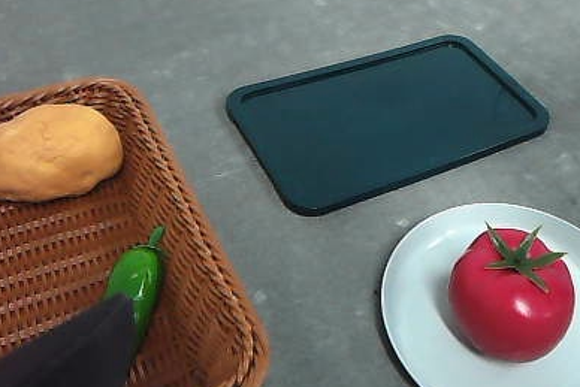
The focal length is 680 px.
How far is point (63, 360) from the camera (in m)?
0.099
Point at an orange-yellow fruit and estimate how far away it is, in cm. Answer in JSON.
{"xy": [45, 153], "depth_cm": 45.1}
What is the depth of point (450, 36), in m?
0.716
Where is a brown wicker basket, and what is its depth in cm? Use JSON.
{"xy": [220, 302], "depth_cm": 39.1}
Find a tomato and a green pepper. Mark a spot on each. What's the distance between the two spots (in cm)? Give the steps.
Tomato: at (511, 296), depth ≈ 41.1 cm
Green pepper: at (135, 277), depth ≈ 41.5 cm
Offset in the image plane ≈ 22.9 cm
Depth offset = 41.5 − 41.1 = 0.4 cm
Distance = √(offset in the image plane² + depth offset²) = √(22.9² + 0.4²) = 22.9 cm
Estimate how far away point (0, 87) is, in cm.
59.6
